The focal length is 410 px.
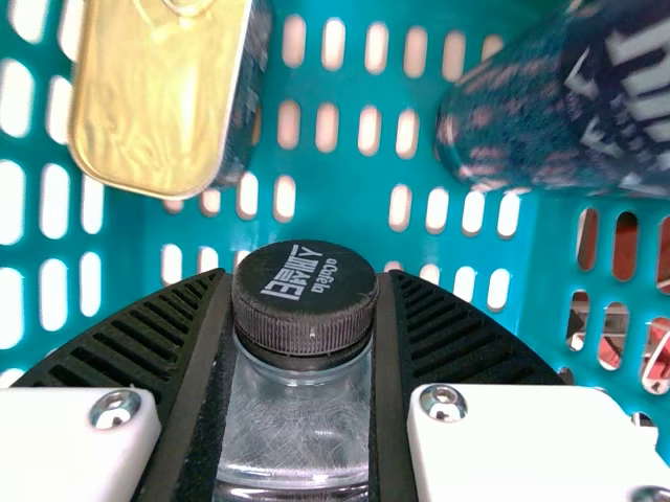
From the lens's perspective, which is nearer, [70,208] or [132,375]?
[132,375]

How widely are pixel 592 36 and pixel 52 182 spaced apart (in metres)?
0.164

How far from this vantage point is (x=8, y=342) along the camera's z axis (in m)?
0.132

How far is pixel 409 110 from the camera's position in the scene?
19.1 cm

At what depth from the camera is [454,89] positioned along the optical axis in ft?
0.565

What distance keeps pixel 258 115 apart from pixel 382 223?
7.8 cm

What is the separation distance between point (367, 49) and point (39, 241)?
154 mm

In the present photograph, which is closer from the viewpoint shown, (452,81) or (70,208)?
(70,208)

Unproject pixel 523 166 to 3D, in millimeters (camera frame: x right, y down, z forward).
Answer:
(58, -24, 124)

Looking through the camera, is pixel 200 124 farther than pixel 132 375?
Yes

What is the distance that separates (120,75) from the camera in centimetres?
14.1

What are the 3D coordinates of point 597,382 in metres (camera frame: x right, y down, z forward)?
(0.102, 0.054, 0.158)

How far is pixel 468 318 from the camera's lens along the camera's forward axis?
0.100 metres

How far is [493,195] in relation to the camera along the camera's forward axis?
0.650ft

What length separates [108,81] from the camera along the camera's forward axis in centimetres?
14.1

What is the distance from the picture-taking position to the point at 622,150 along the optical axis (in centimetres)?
8.3

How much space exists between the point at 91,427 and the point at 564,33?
12.0cm
